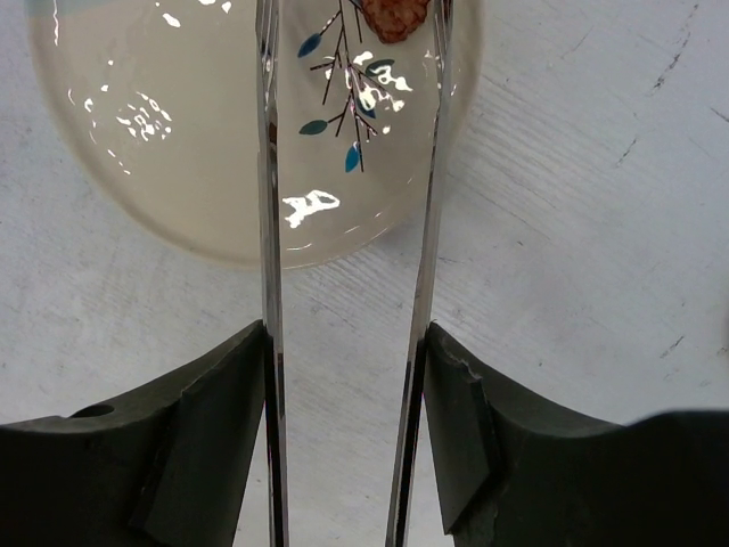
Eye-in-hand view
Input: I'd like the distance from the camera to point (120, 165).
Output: 22.8 cm.
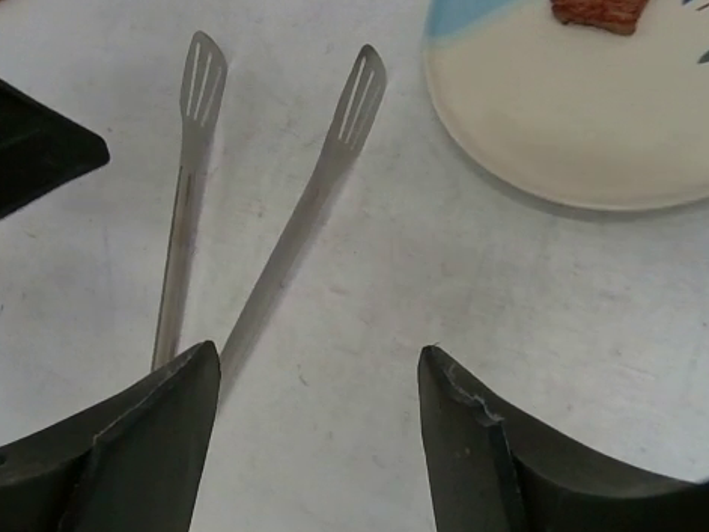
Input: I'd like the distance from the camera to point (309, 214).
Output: 34.8 cm.
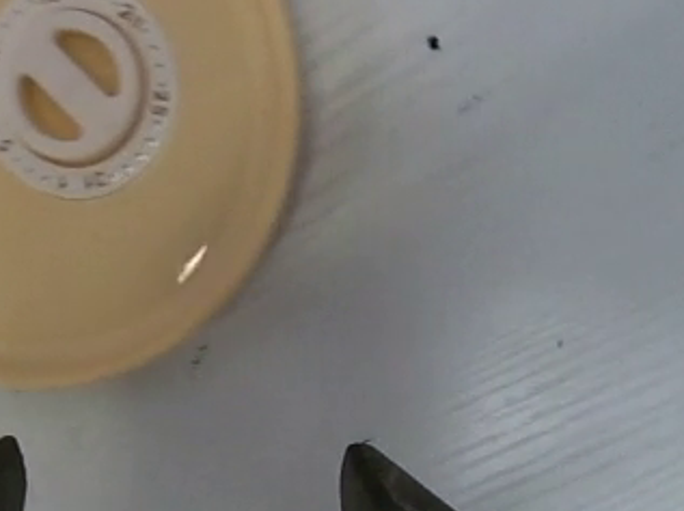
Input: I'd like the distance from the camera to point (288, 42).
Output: 17.1 cm.
